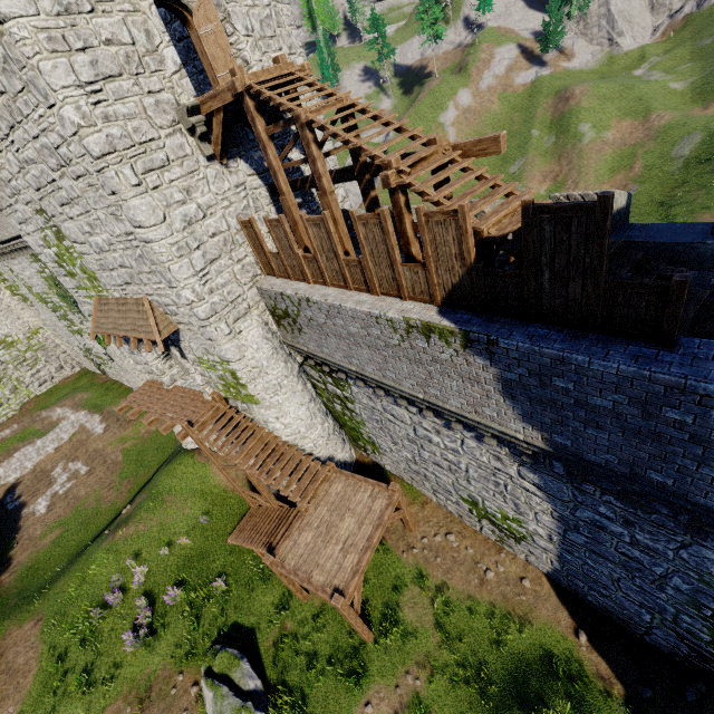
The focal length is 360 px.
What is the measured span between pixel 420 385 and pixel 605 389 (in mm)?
4354

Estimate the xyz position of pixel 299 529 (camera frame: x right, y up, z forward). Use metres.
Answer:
(-2.05, -6.16, 12.77)

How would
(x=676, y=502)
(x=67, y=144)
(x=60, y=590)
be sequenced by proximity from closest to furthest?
(x=676, y=502)
(x=67, y=144)
(x=60, y=590)

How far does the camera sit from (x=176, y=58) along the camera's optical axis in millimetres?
10008

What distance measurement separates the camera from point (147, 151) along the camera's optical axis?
9789mm

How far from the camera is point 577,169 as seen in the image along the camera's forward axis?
47531 mm

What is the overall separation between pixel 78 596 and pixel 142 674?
208 inches

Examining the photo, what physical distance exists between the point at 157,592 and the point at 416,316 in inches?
673

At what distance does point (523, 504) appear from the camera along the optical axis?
10234 millimetres

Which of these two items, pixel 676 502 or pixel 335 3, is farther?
pixel 335 3

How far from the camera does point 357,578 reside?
10.8m

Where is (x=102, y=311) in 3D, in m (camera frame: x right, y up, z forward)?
(-10.74, 1.90, 15.05)

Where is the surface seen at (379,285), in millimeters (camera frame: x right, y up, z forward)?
(577, 1816, 9008)

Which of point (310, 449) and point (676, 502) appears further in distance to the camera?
point (310, 449)

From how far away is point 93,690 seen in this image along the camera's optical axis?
44.3 ft

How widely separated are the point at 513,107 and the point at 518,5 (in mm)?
25140

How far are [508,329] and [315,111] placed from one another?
6.98 m

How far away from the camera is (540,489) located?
922cm

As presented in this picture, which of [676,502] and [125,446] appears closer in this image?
[676,502]

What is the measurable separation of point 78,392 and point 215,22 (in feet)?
109

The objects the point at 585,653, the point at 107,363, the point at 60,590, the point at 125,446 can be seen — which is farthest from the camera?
the point at 107,363

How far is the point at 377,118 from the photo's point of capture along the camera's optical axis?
8.80 meters

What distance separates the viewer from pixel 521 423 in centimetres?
743
